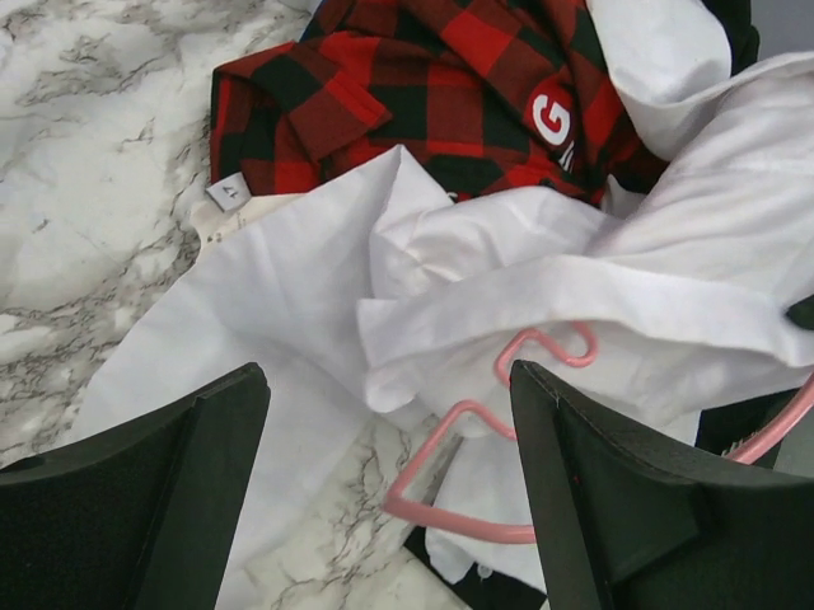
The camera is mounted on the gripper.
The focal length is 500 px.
- Relative to the hand, does the plaid shirt at pixel [492, 89] fall on the left or right?
a) left
b) right
- b
- What distance separates the plaid shirt at pixel [492, 89] from the camera?
a) 17.4 centimetres
b) 31.3 centimetres
- b
